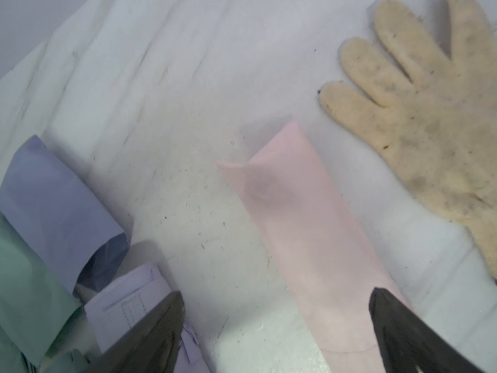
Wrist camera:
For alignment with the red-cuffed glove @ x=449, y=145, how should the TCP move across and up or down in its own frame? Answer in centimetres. right by 12.3, up by 4.4
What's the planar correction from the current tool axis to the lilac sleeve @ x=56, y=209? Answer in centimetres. left by 22.6, down by 3.0
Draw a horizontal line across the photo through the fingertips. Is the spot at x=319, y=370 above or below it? below
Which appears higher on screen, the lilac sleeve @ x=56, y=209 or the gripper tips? the lilac sleeve @ x=56, y=209
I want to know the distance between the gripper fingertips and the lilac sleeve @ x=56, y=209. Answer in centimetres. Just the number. 25.6
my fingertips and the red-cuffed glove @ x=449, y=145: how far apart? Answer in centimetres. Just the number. 15.5
